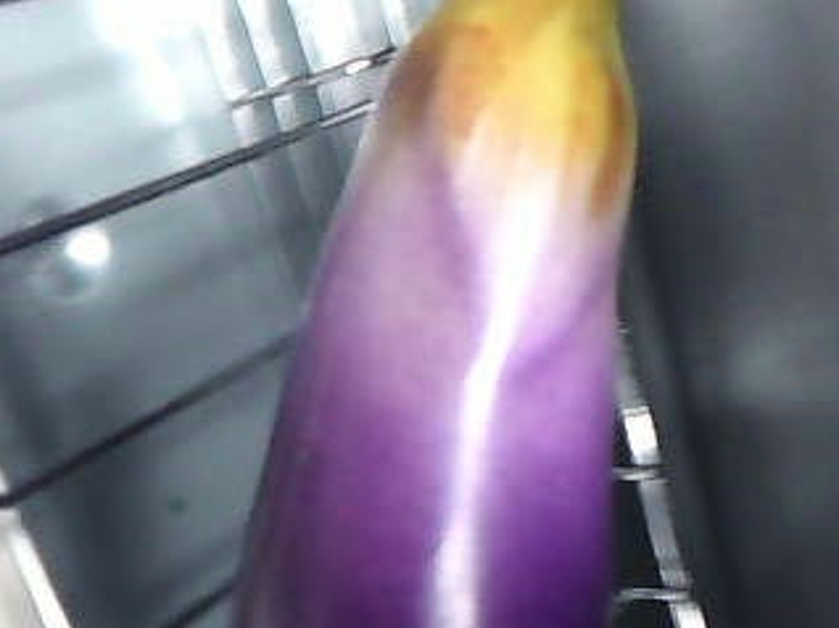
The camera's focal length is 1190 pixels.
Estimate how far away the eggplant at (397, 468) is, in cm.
10.0
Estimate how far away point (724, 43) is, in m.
0.228
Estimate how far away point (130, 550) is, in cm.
22.2
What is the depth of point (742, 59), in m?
0.227
